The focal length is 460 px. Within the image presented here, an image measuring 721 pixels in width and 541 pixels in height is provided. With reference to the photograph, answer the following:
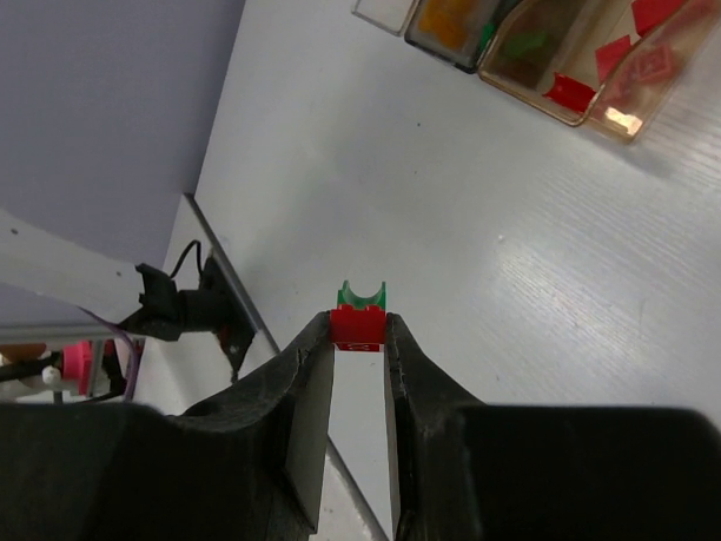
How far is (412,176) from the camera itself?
0.402 metres

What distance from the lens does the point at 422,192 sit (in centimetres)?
39.2

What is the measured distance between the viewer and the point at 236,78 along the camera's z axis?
0.721 metres

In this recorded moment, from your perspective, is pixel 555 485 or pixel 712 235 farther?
pixel 712 235

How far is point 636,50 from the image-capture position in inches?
9.40

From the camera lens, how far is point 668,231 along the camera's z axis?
0.799 feet

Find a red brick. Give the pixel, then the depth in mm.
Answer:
(358, 328), 133 mm

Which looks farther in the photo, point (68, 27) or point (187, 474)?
point (68, 27)

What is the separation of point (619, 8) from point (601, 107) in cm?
6.0

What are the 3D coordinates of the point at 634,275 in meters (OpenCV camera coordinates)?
(0.156, 0.003, 0.256)

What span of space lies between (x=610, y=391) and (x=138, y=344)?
1082 millimetres

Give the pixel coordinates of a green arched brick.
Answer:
[364, 296]

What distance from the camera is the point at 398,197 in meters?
0.415

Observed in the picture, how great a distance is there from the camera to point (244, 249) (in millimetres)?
671

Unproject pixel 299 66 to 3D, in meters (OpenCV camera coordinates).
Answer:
(-0.074, -0.250, 0.565)

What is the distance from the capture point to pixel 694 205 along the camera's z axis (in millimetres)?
234

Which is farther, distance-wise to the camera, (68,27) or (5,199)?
(5,199)

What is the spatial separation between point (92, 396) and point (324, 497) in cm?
176.8

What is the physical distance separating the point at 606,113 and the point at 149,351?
40.50 inches

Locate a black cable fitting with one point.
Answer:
(184, 304)
